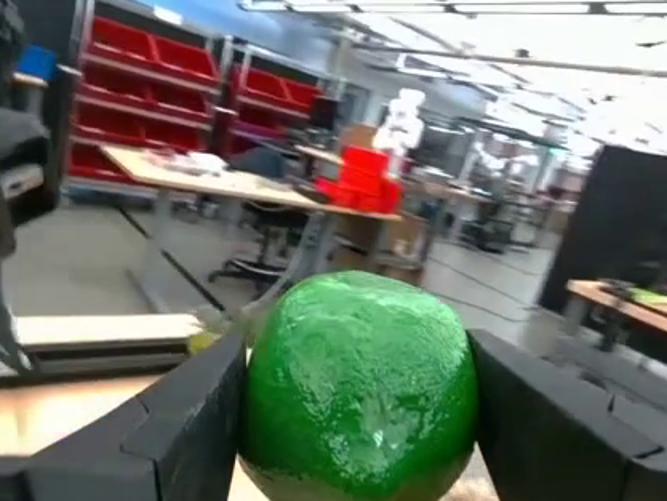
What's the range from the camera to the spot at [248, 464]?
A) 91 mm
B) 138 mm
A
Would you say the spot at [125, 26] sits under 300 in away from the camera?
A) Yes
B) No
A
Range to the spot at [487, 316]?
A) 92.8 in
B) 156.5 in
B
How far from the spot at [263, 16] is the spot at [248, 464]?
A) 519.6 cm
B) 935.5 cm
A
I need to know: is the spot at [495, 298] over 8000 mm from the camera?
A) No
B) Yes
A
